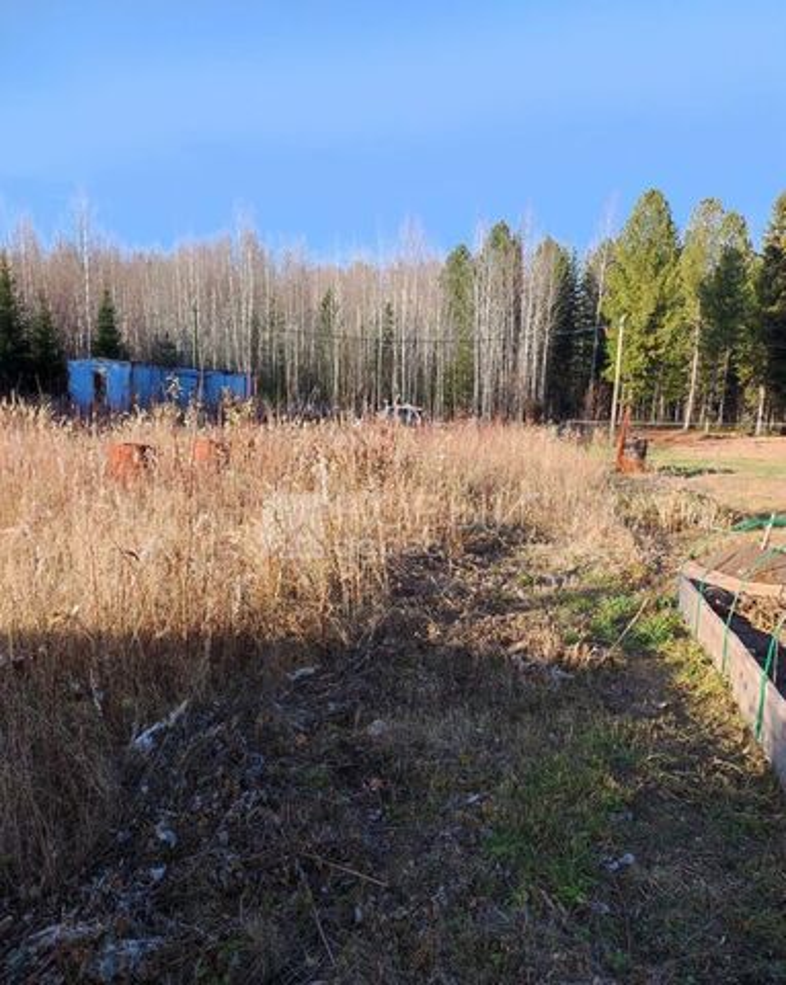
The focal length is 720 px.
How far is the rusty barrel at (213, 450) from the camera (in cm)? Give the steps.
Opposite edges: (192, 451), (229, 451)
Real span ≈ 29.9 cm
Apparent span = 229 - 192 = 37 px
Depth = focal length × real span / apparent span = 720 × 29.9 / 37 = 581.8 cm
